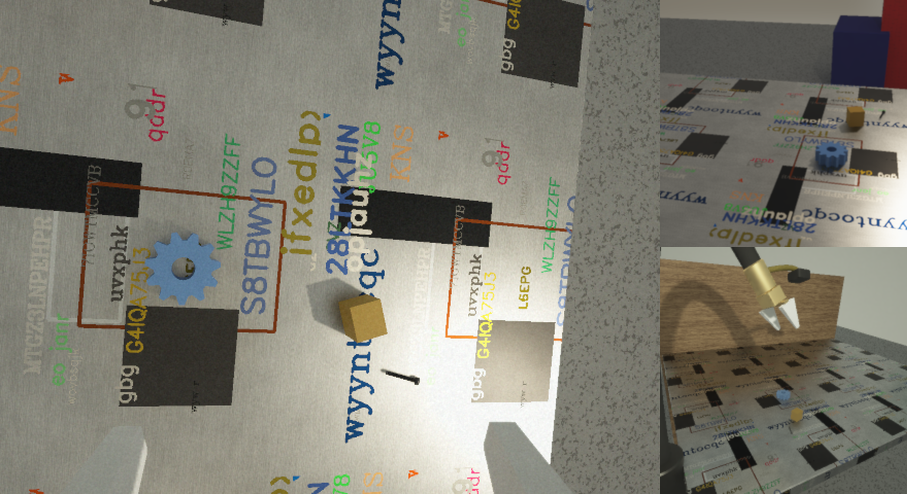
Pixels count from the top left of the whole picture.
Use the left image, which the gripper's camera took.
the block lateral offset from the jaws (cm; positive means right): 3
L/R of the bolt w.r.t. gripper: right
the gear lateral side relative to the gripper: left
